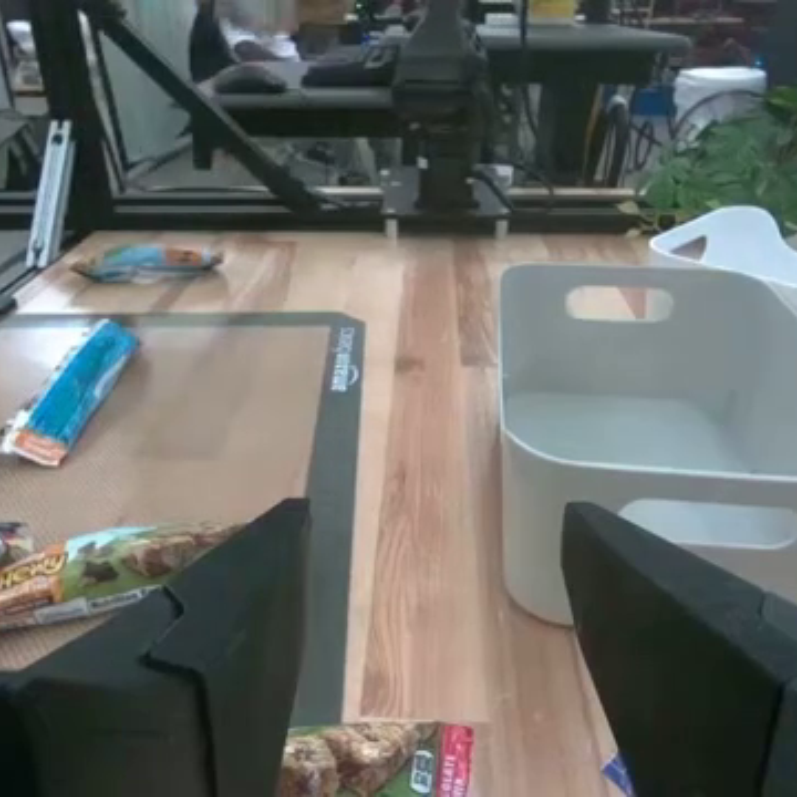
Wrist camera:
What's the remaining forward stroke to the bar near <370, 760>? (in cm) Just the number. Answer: 6.1
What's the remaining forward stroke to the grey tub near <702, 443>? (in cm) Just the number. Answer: 26.0
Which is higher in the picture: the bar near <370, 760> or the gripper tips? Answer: The gripper tips.
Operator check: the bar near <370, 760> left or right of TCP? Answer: left
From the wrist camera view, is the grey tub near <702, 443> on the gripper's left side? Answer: No.
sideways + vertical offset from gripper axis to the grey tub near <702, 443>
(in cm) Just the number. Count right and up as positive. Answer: [16.8, -10.2]
